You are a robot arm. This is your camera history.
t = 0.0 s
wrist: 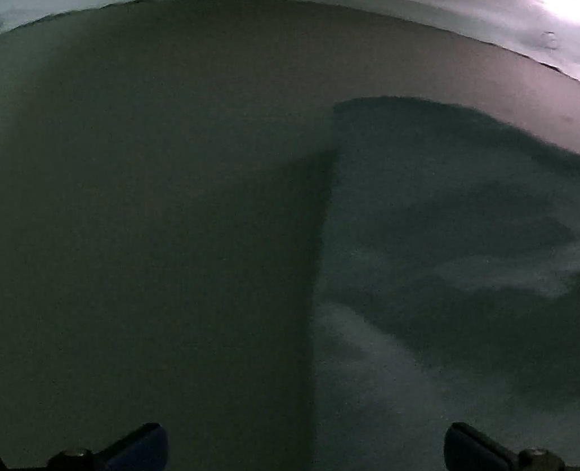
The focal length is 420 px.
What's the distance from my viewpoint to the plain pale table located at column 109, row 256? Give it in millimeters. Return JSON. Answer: {"answer_mm": 237}
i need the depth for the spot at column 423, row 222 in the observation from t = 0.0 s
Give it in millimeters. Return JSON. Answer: {"answer_mm": 249}
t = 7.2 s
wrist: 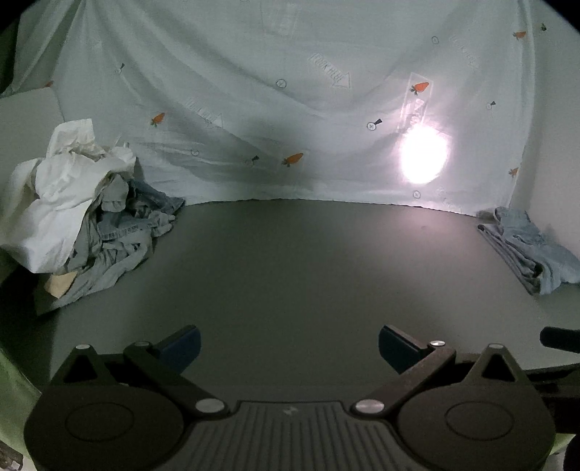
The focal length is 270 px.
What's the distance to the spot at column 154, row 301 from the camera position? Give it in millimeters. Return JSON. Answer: {"answer_mm": 516}
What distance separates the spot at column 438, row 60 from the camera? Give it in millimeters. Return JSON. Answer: {"answer_mm": 556}
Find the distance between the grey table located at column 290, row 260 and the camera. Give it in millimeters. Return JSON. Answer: {"answer_mm": 615}
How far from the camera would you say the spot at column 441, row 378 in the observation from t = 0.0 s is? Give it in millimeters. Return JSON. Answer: {"answer_mm": 200}
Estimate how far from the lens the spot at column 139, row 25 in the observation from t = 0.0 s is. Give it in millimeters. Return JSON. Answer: {"answer_mm": 419}
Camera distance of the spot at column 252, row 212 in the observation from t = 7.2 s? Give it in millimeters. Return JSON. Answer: {"answer_mm": 808}
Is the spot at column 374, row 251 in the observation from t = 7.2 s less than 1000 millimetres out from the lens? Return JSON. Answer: {"answer": true}
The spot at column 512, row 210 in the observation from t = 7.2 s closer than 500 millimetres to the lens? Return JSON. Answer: {"answer": false}
